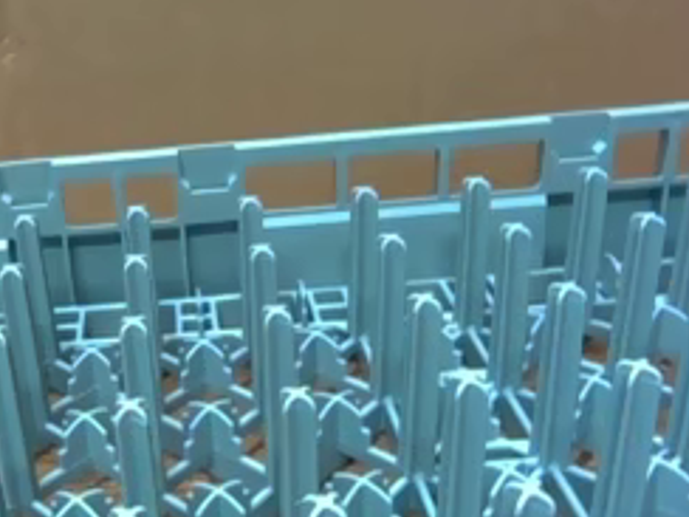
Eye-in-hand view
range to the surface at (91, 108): 0.579 m
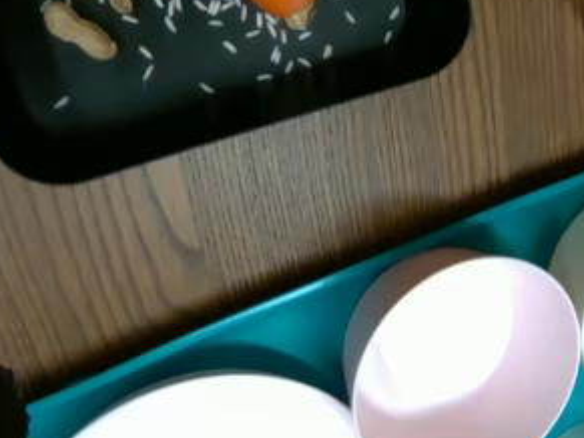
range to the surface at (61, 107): 0.259 m
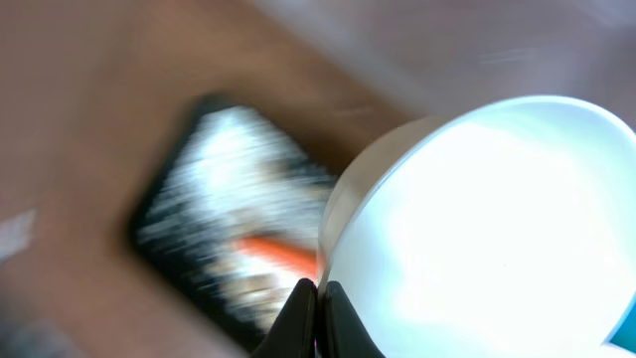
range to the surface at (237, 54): 0.325 m
